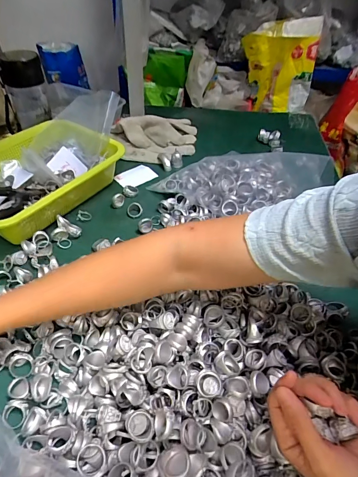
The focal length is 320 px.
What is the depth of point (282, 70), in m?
1.39
